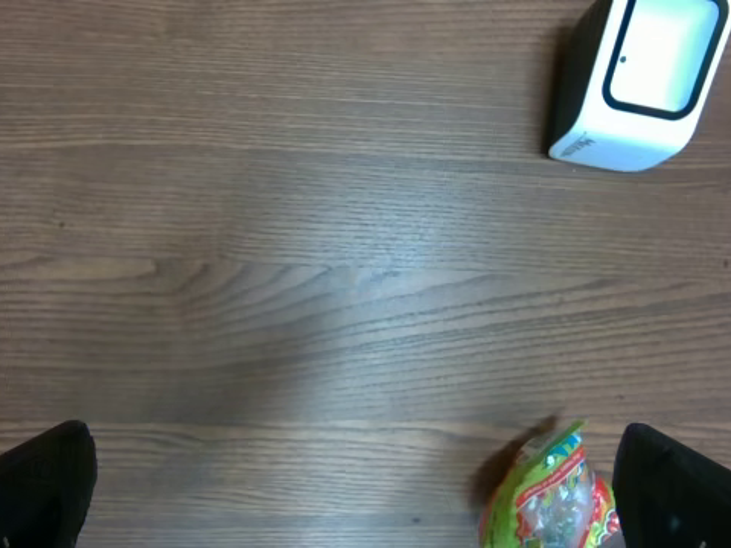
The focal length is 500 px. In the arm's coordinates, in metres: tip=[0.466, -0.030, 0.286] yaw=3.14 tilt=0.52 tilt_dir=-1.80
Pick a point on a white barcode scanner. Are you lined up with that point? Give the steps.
White barcode scanner: at (644, 50)
Spot straight below the gripper: (298, 337)
Error right in the picture ≈ 0.233 m
Error up in the picture ≈ 0.203 m
Picture right, in the arm's axes = (cos(yaw), sin(yaw)) = (cos(3.14), sin(3.14)) = (-1.000, 0.002)
Picture up, in the arm's axes = (-sin(yaw), cos(yaw)) = (-0.002, -1.000)
Move = error right × picture right + error up × picture up = 0.233 × (-1.000, 0.002) + 0.203 × (-0.002, -1.000) = (-0.233, -0.203) m
Goal = tip + move = (0.466, -0.030) + (-0.233, -0.203) = (0.233, -0.233) m
Distance to move = √((-0.233)² + (-0.203)²) = 0.309 m
Lined up (within 0.02 m)? 0.309 ≥ 0.02, so no
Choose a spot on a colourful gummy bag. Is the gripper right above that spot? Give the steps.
Colourful gummy bag: at (550, 510)
Spot straight below the gripper: (298, 337)
Error right in the picture ≈ 0.180 m
Error up in the picture ≈ -0.121 m
Picture right, in the arm's axes = (cos(yaw), sin(yaw)) = (cos(3.14), sin(3.14)) = (-1.000, 0.002)
Picture up, in the arm's axes = (-sin(yaw), cos(yaw)) = (-0.002, -1.000)
Move = error right × picture right + error up × picture up = 0.180 × (-1.000, 0.002) + (-0.121) × (-0.002, -1.000) = (-0.180, 0.121) m
Goal = tip + move = (0.466, -0.030) + (-0.180, 0.121) = (0.286, 0.091) m
Distance to move = √((-0.180)² + 0.121²) = 0.217 m
Lined up (within 0.02 m)? 0.217 ≥ 0.02, so no
